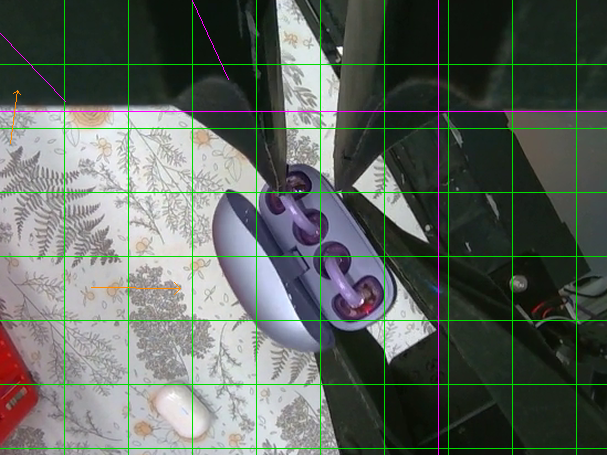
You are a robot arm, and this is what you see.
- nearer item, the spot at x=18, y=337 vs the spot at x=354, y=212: the spot at x=354, y=212
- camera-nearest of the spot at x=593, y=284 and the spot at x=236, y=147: the spot at x=236, y=147
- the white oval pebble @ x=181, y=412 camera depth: 46.4 cm
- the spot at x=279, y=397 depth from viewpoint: 48.5 cm
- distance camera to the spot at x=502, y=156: 45.5 cm
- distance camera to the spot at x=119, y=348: 47.9 cm
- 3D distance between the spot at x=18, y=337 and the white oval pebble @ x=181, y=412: 20.1 cm
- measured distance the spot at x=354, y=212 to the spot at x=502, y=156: 36.0 cm
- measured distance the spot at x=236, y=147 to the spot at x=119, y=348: 44.8 cm
